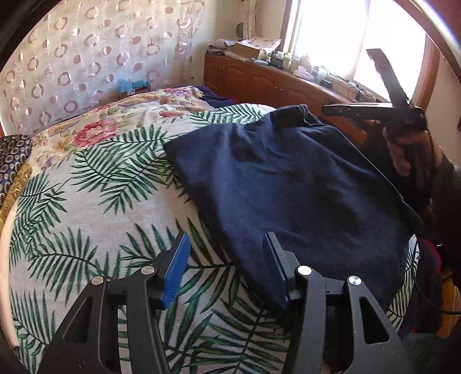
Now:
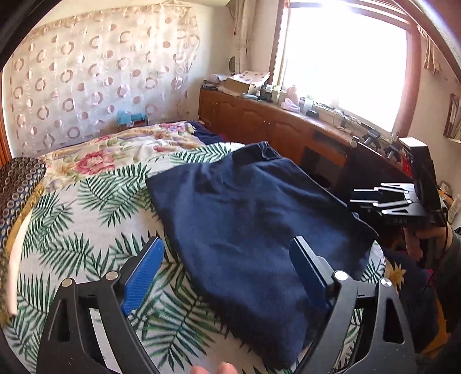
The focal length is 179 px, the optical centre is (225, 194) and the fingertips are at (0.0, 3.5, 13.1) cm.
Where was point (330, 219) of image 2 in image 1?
[382, 202]
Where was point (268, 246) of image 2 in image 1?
[334, 233]
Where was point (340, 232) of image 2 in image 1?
[391, 216]
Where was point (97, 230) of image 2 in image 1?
[100, 221]
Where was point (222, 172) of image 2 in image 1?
[264, 135]
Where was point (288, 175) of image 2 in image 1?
[338, 146]
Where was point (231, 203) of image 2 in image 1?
[282, 176]
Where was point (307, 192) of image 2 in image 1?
[359, 168]
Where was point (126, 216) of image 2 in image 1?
[140, 197]
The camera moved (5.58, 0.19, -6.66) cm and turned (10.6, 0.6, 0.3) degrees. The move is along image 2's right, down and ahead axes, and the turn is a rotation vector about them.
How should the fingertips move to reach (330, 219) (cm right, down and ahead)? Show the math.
Match in image 1: (382, 202)
Lens distortion: too large to triangulate
Estimated depth ≈ 23.9 cm
Right of the camera ≈ 16.1 cm
Down from the camera ≈ 3.8 cm
Offset = (right, down, depth) - fingertips = (16.1, 3.8, 23.9) - (0.0, 3.5, 13.1) = (16.1, 0.3, 10.8) cm
Between the fingers? no
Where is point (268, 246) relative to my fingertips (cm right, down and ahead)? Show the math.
Match in image 1: (334, 233)
Lens distortion: too large to triangulate
Estimated depth ≈ 20.5 cm
Right of the camera ≈ 5.1 cm
Down from the camera ≈ 6.3 cm
Offset = (right, down, depth) - fingertips = (5.1, 6.3, 20.5) - (0.0, 3.5, 13.1) = (5.1, 2.8, 7.4) cm
Between the fingers? no
